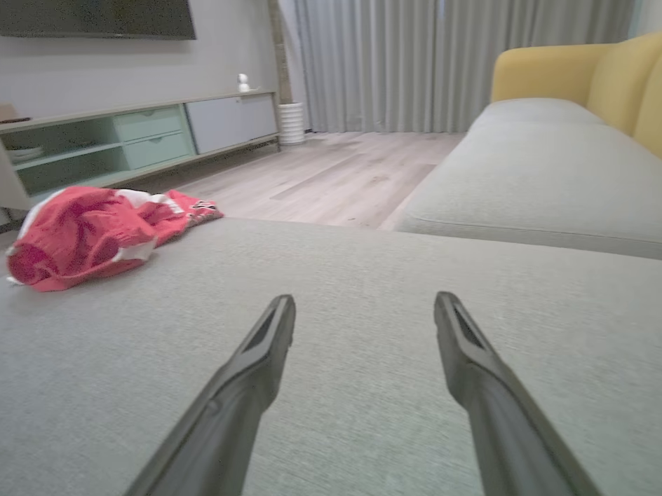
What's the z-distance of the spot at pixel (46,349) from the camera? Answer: 0.301 m
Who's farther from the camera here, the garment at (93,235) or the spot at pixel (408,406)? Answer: The garment at (93,235)
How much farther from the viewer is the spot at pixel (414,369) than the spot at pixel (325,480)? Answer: 0.050 m
